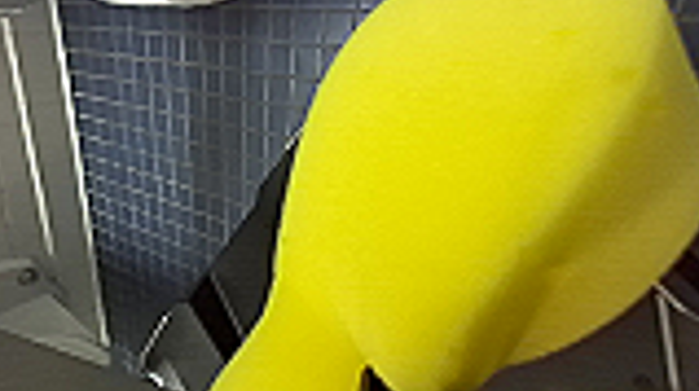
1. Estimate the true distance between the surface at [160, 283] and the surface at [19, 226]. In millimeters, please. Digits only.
373
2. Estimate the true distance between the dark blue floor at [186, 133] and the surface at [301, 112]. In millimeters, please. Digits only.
283
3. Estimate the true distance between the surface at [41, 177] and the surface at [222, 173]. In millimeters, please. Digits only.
549
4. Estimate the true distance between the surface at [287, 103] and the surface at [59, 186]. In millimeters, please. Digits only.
737
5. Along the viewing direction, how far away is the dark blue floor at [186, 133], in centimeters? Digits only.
77.6
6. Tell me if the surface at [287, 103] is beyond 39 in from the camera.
No
